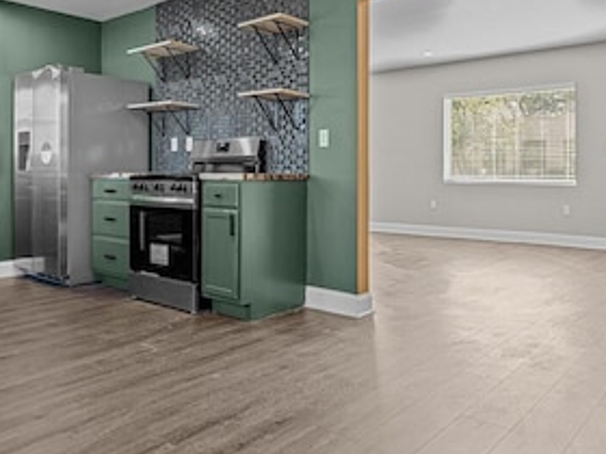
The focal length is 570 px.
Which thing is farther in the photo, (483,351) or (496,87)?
(496,87)

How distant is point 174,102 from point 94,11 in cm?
156

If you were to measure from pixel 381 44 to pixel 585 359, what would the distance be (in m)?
4.77

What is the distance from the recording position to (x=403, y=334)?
3.38 meters

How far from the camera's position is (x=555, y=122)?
23.0ft

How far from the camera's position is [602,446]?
2022 millimetres

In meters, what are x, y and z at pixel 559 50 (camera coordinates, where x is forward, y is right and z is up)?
(6.80, 3.16, 2.19)

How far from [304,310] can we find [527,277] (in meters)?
2.22

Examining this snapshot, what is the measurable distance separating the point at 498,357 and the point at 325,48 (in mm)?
2274

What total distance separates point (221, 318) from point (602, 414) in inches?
87.4

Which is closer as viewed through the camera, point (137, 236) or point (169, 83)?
point (137, 236)

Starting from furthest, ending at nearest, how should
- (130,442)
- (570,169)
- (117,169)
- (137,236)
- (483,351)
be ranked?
1. (570,169)
2. (117,169)
3. (137,236)
4. (483,351)
5. (130,442)

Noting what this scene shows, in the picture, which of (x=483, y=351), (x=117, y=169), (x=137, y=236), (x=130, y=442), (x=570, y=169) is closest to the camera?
(x=130, y=442)

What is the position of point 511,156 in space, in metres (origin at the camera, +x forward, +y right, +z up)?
(7.45, 2.76, 0.96)

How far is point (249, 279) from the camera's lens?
3656 millimetres

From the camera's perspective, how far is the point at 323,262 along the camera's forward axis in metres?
3.97

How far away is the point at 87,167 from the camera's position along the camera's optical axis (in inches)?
190

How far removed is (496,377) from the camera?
267 cm

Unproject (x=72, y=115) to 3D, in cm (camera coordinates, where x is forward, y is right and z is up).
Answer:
(466, -189, 94)

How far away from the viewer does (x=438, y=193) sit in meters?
8.15

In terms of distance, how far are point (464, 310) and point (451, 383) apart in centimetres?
141

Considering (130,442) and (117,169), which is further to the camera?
(117,169)

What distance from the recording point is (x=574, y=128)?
6824mm
